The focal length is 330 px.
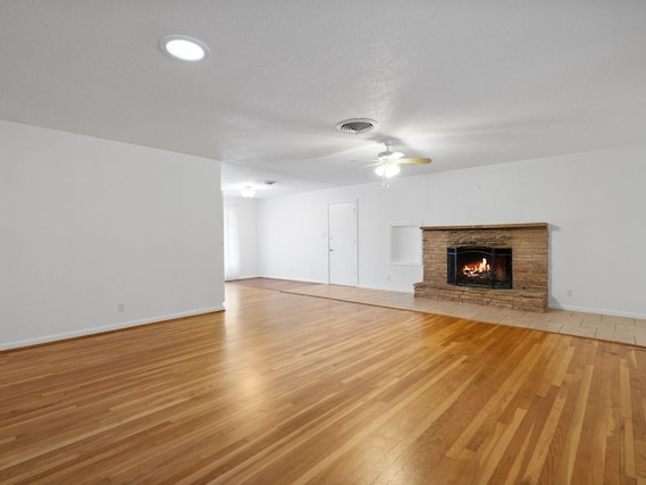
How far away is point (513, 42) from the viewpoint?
7.38 ft

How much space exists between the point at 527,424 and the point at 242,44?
10.3ft

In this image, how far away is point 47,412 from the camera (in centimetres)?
237

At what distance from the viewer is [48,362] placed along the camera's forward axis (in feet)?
11.0

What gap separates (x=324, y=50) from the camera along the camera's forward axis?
2.31 metres

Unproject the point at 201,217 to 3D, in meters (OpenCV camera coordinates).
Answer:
(-2.01, -0.41, 5.47)

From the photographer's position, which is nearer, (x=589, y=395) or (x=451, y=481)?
(x=451, y=481)

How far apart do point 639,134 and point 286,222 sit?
7.76m

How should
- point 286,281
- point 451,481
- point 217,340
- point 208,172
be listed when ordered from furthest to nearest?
point 286,281, point 208,172, point 217,340, point 451,481

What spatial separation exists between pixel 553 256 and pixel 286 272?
679 centimetres

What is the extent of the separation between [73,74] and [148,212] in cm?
246

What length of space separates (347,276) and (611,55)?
6.70 metres

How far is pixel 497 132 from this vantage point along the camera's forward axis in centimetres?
419

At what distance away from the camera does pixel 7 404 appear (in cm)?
250

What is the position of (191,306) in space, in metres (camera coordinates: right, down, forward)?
(-2.12, 1.02, 5.33)

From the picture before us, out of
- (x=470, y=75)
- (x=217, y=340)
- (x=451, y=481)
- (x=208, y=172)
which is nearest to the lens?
(x=451, y=481)

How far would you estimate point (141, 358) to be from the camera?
3.45 m

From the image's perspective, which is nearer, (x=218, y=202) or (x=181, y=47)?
(x=181, y=47)

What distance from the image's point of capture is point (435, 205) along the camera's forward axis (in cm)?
686

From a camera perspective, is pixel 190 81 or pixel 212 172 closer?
pixel 190 81

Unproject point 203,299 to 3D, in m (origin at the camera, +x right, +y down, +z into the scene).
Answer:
(-1.98, 0.94, 5.49)

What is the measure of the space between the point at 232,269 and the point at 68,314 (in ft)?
19.9

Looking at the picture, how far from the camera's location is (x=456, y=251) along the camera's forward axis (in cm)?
652
